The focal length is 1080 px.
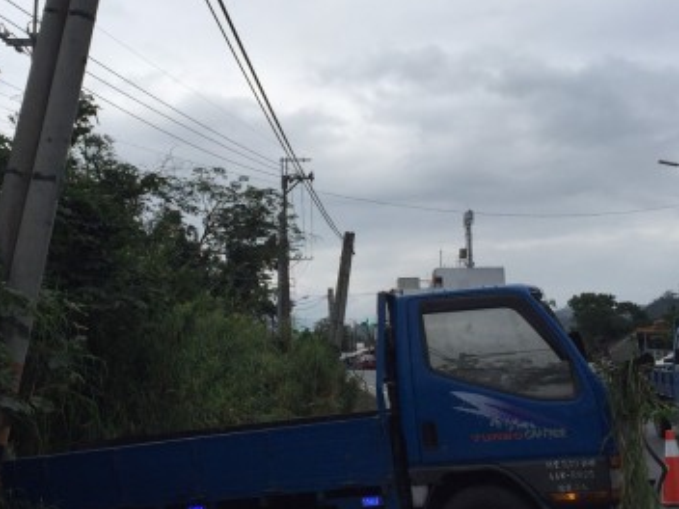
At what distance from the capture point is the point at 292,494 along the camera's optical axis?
7376 millimetres

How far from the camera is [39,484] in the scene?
7.55m

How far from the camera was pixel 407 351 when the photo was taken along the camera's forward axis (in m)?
7.62

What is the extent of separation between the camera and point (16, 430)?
868 cm

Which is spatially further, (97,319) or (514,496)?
(97,319)

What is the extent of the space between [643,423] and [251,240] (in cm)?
2823

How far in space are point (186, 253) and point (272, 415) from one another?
3.17m

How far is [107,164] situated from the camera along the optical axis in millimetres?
12171

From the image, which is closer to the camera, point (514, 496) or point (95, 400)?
point (514, 496)

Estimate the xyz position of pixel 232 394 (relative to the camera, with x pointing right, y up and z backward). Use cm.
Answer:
(-147, -192, -1474)

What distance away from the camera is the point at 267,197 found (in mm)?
36053

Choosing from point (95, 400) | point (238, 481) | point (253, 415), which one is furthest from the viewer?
point (253, 415)

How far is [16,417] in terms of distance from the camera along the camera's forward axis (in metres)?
7.30

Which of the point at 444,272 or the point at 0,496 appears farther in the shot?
the point at 444,272

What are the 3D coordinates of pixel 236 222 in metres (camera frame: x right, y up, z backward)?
(-3.37, 1.04, -34.98)

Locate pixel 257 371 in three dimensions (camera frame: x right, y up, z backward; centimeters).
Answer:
(-136, -194, -1784)

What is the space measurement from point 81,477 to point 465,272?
11917 mm

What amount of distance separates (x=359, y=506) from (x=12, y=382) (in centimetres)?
248

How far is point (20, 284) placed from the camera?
7589 millimetres

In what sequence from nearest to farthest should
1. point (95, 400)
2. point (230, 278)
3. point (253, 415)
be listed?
1. point (95, 400)
2. point (253, 415)
3. point (230, 278)

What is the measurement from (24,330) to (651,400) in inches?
171

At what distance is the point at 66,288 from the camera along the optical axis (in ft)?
34.3

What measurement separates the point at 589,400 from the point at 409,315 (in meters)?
1.35
